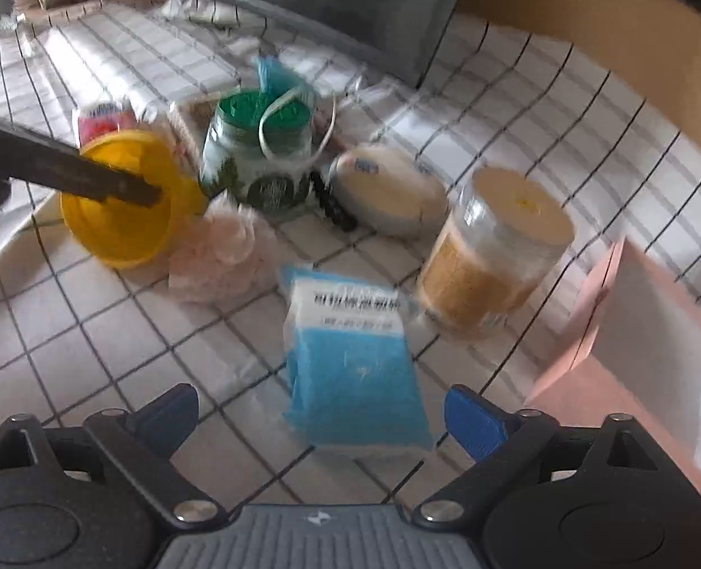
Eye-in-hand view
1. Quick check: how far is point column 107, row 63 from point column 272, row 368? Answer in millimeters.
Approximately 405 millimeters
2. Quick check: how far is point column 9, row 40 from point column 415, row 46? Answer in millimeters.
Approximately 681 millimeters
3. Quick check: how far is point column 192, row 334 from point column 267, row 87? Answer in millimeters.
Approximately 175 millimeters
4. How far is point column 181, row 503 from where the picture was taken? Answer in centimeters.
Approximately 5.6 centimeters
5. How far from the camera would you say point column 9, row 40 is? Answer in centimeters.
Approximately 45.2 centimeters
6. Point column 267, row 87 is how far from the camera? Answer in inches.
Approximately 10.6 inches
